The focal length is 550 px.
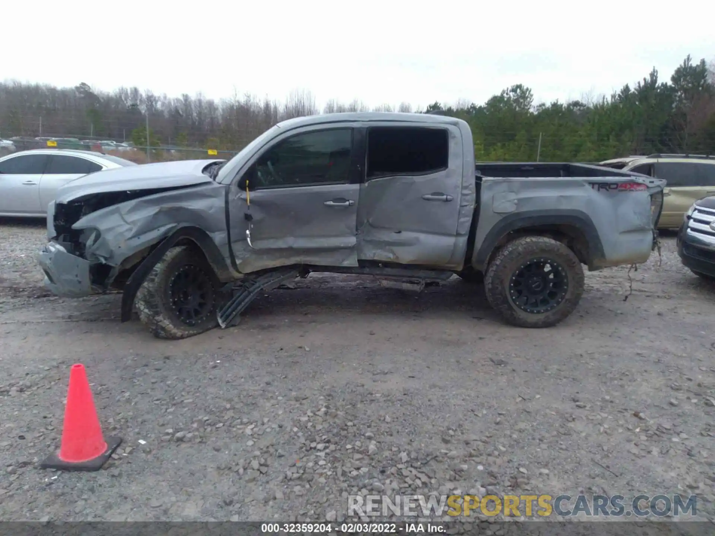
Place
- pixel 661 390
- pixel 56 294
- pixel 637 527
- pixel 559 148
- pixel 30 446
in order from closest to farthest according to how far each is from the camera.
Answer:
pixel 637 527
pixel 30 446
pixel 661 390
pixel 56 294
pixel 559 148

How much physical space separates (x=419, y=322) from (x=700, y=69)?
85.7 feet

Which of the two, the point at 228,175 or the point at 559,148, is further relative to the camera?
the point at 559,148

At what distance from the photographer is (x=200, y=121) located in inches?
874

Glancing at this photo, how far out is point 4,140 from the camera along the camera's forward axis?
1939cm

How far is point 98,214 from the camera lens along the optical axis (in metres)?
4.90

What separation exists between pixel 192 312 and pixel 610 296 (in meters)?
4.96

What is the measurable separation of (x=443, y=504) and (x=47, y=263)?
4081 mm

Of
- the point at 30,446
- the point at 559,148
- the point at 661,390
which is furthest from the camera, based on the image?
the point at 559,148

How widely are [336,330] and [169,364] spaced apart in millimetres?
1628

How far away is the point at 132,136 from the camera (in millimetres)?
20500

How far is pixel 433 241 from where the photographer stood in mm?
5473

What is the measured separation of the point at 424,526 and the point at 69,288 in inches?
148

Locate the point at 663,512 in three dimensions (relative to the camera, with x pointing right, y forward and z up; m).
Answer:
(1.64, 2.95, -1.31)

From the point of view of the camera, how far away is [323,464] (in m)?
3.30

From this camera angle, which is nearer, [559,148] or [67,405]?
[67,405]

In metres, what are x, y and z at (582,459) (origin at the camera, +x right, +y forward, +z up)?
(1.38, 3.38, -1.18)

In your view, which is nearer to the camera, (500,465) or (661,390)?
(500,465)

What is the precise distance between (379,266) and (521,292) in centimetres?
148

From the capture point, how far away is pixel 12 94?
72.2ft

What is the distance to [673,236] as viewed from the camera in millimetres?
11469

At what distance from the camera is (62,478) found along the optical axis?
3170mm

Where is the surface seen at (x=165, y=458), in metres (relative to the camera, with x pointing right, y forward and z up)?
(-1.18, 3.38, -1.16)
